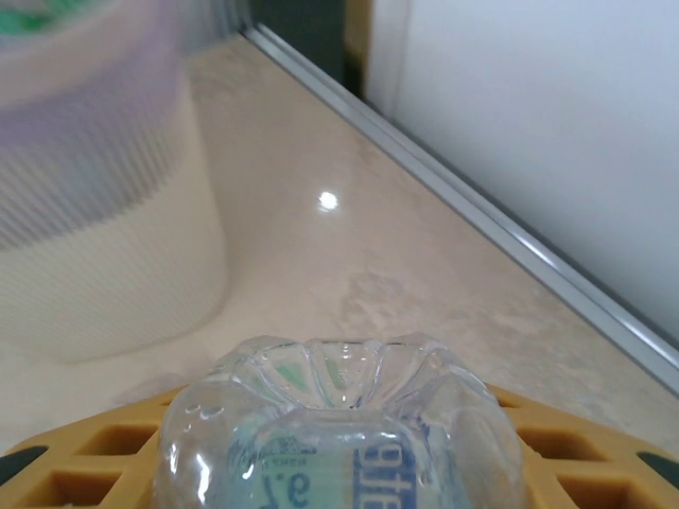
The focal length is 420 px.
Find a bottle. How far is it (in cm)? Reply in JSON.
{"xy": [319, 423], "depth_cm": 6.3}
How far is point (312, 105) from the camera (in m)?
0.587
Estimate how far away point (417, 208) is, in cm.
49.2
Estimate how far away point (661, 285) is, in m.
0.435
